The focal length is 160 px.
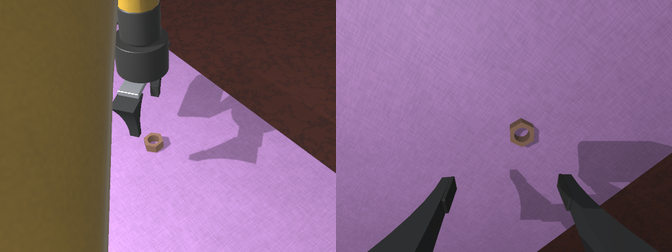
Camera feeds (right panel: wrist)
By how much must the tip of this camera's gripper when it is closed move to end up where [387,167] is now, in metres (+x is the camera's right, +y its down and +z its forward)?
(-0.154, 0.017, 0.098)

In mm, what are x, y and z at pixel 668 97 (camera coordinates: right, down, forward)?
(171, -30, 162)

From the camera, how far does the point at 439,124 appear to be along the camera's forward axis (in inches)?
7.06

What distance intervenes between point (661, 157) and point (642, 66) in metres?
0.12

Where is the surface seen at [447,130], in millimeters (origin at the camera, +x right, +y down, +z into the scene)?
(-66, 5, 182)

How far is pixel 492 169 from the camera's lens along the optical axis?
20.2 centimetres

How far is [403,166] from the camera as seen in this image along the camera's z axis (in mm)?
203

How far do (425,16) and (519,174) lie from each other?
196mm

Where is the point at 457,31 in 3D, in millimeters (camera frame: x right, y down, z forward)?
(-43, -87, 144)

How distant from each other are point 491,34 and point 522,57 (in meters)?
0.04

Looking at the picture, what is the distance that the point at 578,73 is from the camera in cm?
15.5

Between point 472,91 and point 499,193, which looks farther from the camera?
point 499,193

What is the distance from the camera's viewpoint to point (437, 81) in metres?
0.16

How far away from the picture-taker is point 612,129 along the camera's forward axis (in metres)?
0.18

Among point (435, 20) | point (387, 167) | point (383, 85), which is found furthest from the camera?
point (387, 167)

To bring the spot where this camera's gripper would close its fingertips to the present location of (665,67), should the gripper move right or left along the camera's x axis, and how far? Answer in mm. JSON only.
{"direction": "right", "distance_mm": 155}

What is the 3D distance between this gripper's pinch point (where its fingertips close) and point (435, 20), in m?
0.15

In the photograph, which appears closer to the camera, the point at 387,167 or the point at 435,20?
the point at 435,20

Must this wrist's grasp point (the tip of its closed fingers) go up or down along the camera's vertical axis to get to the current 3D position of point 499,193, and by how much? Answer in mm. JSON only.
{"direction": "down", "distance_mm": 55}

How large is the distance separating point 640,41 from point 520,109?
0.414 ft

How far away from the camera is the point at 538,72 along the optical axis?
0.511 feet

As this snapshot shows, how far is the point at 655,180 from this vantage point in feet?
4.44

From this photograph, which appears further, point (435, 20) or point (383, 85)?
point (383, 85)

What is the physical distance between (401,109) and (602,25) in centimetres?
21.7

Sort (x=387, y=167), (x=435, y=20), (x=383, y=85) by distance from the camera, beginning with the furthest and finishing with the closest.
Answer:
(x=387, y=167)
(x=383, y=85)
(x=435, y=20)

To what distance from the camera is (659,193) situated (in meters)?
1.41

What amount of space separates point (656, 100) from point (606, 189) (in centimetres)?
12.3
